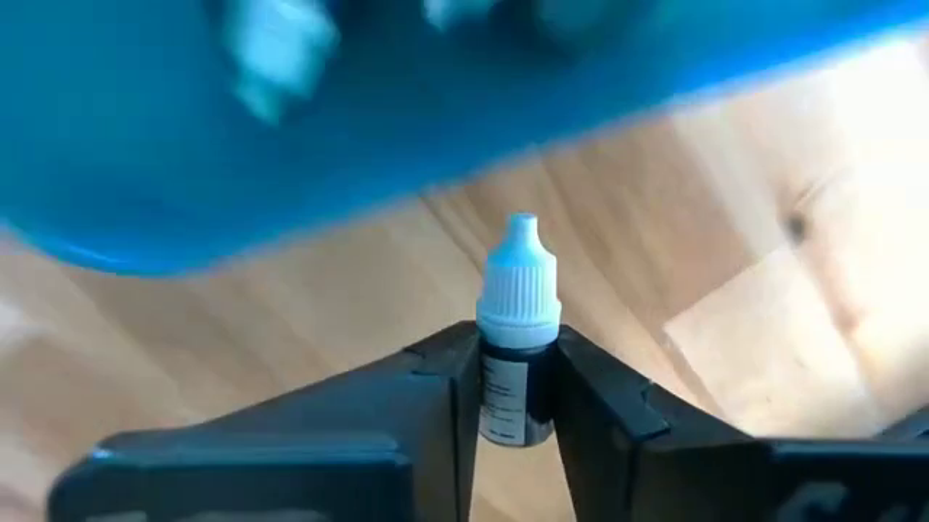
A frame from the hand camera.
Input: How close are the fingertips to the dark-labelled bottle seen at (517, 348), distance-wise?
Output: 1.9 centimetres
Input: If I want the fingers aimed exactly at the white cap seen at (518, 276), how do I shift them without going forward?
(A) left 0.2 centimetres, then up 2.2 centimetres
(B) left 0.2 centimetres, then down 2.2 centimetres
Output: A
